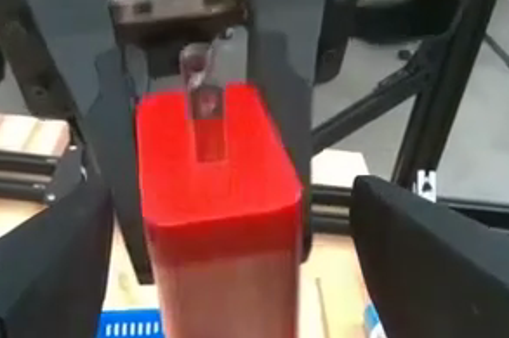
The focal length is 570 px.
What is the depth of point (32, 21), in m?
0.14
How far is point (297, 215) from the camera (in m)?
0.10
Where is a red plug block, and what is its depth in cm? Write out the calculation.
Pixel: (216, 174)
Edge pixels: (151, 256), (301, 238)
Span in the image = sqrt((301 - 151)**2 + (256 - 238)**2) = 151 px
Actual span ~ 2.6 cm
Distance = focal length * actual span / span in the image = 570 * 2.6 / 151 = 9.8 cm
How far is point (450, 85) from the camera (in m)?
0.58
